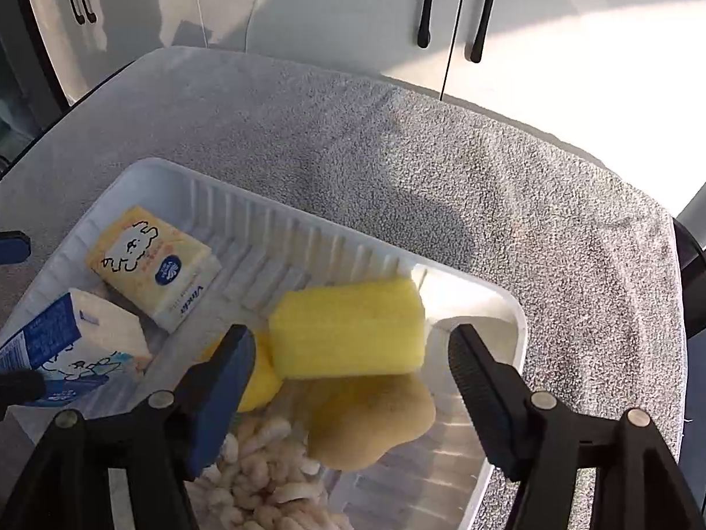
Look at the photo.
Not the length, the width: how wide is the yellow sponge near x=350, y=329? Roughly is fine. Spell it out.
Four centimetres
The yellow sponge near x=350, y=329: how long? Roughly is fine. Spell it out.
Six centimetres
